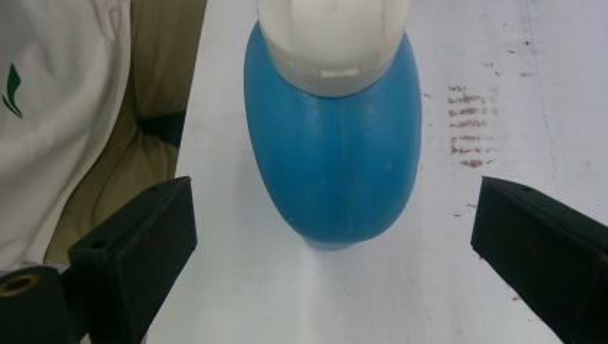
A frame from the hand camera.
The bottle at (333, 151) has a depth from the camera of eighty millimetres.
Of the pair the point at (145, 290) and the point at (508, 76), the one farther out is the point at (508, 76).
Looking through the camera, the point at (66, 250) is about three hundred thirty-seven millimetres away.
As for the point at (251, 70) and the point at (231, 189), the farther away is the point at (231, 189).
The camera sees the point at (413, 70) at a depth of eighty-eight millimetres.
